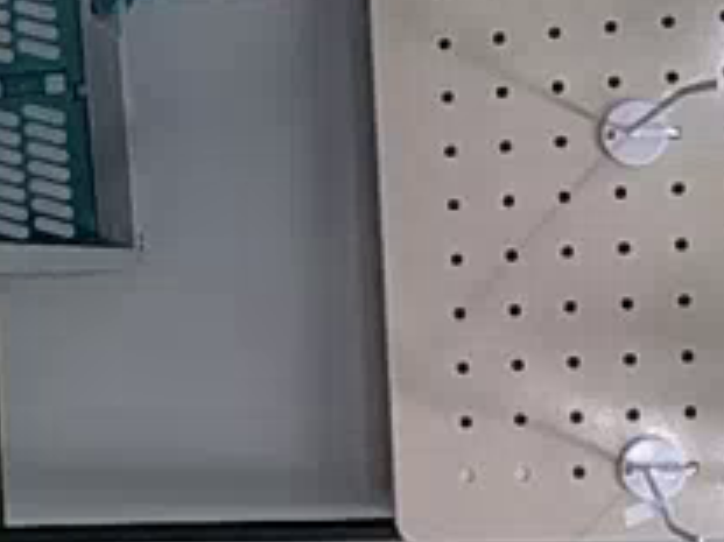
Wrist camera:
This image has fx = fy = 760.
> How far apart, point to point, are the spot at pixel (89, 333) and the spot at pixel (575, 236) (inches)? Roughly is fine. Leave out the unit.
12
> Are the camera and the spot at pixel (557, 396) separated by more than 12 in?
yes
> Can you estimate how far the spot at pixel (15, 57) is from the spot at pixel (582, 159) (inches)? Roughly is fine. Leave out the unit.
11
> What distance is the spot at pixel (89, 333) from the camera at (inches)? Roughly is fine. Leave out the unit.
19
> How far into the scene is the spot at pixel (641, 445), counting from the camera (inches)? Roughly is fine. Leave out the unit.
15
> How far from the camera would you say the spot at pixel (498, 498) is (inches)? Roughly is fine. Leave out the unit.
15
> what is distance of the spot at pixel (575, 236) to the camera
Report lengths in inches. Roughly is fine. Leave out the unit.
16
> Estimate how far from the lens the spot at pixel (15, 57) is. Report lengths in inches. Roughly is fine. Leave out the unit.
14
